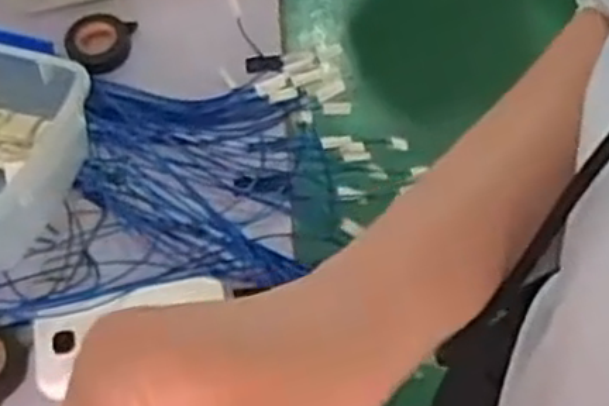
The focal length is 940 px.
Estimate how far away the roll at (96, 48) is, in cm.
86.1
